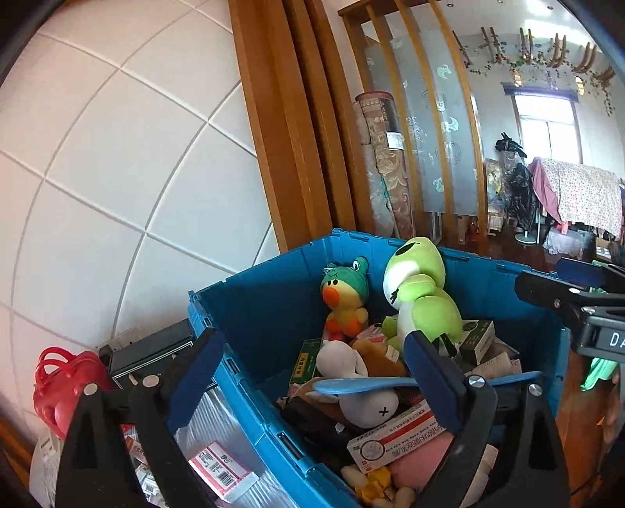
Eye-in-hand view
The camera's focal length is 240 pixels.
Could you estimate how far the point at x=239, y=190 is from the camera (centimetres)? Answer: Close to 79.4 cm.
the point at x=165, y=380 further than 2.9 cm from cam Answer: Yes.
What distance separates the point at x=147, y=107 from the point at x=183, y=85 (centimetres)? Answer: That's roughly 14.9 cm.
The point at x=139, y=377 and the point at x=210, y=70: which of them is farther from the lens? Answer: The point at x=210, y=70 is deeper.
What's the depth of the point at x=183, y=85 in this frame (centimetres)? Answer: Depth: 55.8 cm.
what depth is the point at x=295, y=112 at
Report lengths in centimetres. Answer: Approximately 71.6 cm.
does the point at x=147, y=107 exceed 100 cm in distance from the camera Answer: No.
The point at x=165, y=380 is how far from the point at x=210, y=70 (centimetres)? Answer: About 96.1 cm, straight-line.
